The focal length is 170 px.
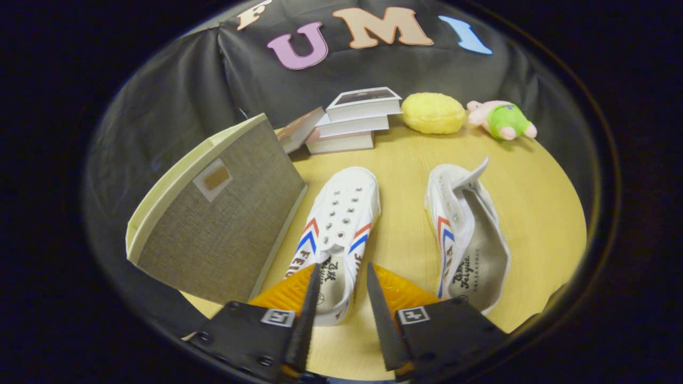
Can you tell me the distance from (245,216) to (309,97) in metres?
0.881

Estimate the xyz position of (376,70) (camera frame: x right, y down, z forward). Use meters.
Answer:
(0.141, -0.685, 0.592)

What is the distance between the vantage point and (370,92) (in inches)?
17.41

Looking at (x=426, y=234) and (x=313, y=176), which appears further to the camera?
(x=313, y=176)

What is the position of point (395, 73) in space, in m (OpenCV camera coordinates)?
(0.226, -0.655, 0.576)

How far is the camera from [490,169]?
0.241 meters

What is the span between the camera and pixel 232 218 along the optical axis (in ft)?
0.570

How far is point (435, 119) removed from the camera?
32.3 cm

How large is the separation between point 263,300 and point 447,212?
0.173 metres

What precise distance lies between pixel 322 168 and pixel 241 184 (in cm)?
21.1

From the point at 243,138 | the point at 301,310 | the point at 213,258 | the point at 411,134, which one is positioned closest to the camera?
the point at 301,310

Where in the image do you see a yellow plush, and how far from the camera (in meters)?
(432, 113), 0.318 meters

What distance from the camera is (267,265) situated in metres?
0.220

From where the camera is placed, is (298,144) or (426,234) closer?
(426,234)

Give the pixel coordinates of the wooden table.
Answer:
(400, 234)

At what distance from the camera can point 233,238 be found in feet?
0.567

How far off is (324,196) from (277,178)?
0.282 feet

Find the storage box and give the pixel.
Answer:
[224, 213]

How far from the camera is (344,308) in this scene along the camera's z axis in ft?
0.419

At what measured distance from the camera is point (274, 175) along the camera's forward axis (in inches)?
9.87
